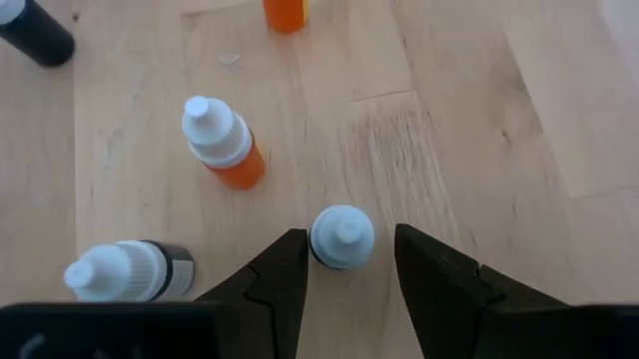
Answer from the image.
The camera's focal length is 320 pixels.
[request] how far is the dark bottle located at (32,30) away from the gripper tips
Give it in cm. Number only.
[reply] 14.0
[request] How far apart sideways are the gripper tips and the orange bottle located at (218,134), and in what direction, in cm? Number only. Use signs: + is left.
[reply] 3.8
